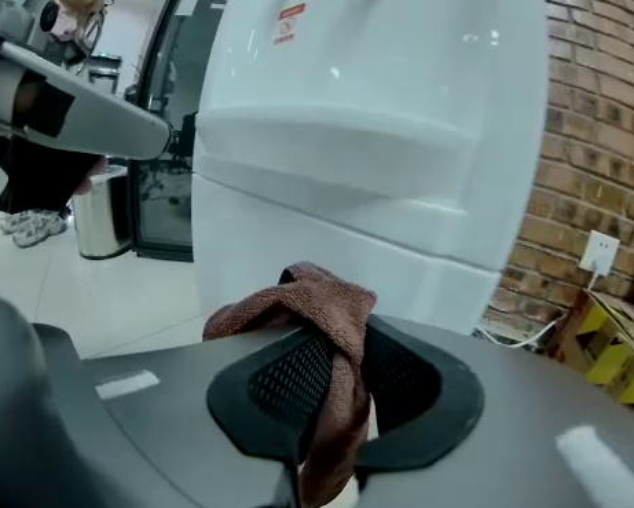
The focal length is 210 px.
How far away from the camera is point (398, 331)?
0.284 feet

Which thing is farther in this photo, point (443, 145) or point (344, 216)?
point (344, 216)

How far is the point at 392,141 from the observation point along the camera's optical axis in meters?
0.07

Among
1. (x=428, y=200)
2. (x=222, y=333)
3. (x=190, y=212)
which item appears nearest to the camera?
(x=428, y=200)

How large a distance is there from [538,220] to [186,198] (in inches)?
40.03

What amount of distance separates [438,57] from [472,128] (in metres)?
0.06

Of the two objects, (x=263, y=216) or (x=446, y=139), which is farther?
(x=263, y=216)

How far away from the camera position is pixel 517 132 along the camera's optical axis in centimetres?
5.2

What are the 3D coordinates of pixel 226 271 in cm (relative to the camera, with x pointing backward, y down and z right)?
(-21.1, 2.0, -9.2)

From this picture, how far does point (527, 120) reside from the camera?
0.05 metres

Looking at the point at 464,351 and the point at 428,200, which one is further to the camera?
the point at 428,200

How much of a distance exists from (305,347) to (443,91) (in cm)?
14.8

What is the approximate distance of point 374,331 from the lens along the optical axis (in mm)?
93

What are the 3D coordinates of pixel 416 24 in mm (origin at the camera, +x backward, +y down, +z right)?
(-72, -144, 58)

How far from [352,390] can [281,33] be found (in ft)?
0.93

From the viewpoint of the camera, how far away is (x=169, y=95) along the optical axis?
1.648 feet

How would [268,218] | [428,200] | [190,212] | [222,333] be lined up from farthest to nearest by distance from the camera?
[190,212]
[268,218]
[222,333]
[428,200]

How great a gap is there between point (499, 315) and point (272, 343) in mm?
572

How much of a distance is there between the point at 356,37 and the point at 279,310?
0.18 meters

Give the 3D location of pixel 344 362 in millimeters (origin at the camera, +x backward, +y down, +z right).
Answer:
(-99, 54, 12)

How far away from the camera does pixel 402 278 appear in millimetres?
101

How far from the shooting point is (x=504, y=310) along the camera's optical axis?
388mm

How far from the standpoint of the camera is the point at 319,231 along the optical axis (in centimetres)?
12.3
